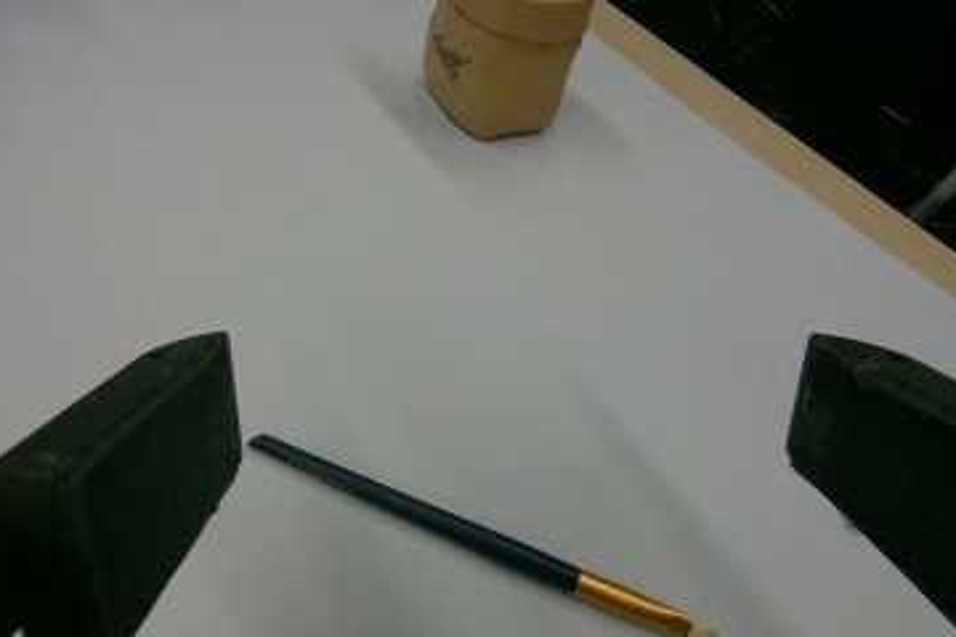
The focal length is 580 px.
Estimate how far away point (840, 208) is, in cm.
37.1
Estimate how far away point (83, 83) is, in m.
0.283
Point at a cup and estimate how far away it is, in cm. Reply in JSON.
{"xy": [505, 59], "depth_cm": 27.7}
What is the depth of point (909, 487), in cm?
7.1
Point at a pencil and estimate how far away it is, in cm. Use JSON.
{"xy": [434, 518], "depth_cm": 17.2}
